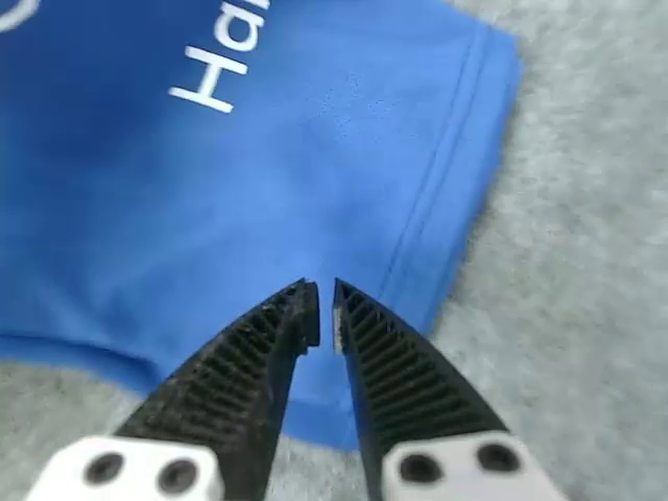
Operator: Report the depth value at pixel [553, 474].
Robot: 19.5 centimetres
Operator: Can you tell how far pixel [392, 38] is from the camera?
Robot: 16.9 centimetres
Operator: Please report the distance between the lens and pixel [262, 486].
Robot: 9.7 centimetres
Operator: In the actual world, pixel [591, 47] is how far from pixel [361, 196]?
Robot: 9.9 centimetres
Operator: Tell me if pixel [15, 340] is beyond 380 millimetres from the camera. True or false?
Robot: False
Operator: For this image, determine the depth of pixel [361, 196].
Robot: 17.6 centimetres
